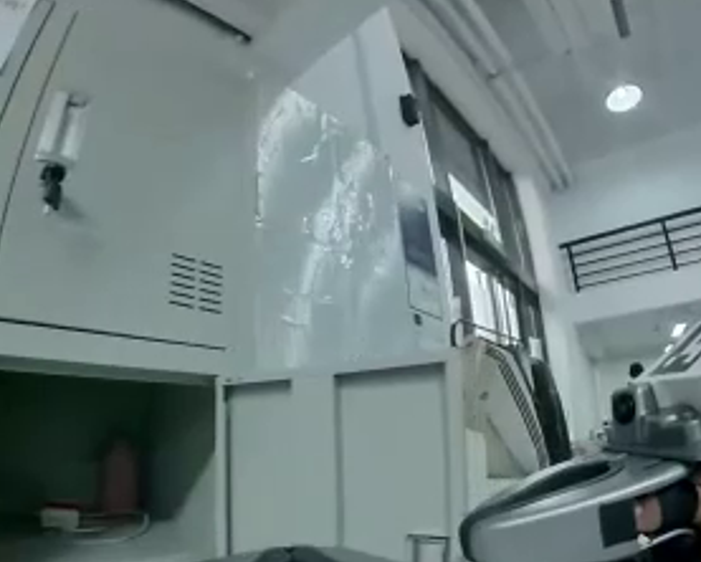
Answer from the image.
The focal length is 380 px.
[request] depth of pixel (x=547, y=236)
[reply] Pixel (x=547, y=236) sits 18.2 feet from the camera.
[request] Let me know the depth of pixel (x=198, y=429).
[reply] As far as I can tell, pixel (x=198, y=429) is 1.6 feet from the camera.
[request] I need to know which is nearer the camera, pixel (x=578, y=398) or pixel (x=530, y=163).
[reply] Comparing pixel (x=578, y=398) with pixel (x=530, y=163), the nearer to the camera is pixel (x=578, y=398).
[request] At what distance from the camera does pixel (x=616, y=350) appear?
[reply] From where the picture was taken, pixel (x=616, y=350) is about 18.1 feet away.
[request] Pixel (x=16, y=203) is how far from the camera?
[reply] The estimated depth of pixel (x=16, y=203) from the camera is 0.9 feet.
[request] Tell me if pixel (x=517, y=310) is nearer to the camera than 30 feet.
[reply] yes
[request] How far off is pixel (x=616, y=350) from pixel (x=517, y=310)?
[reply] The segment joining pixel (x=517, y=310) and pixel (x=616, y=350) has a length of 8.9 feet.
[request] What is the distance between pixel (x=16, y=203) and pixel (x=198, y=429), measured point to point?
[reply] From pixel (x=16, y=203) to pixel (x=198, y=429) it is 1.3 feet.
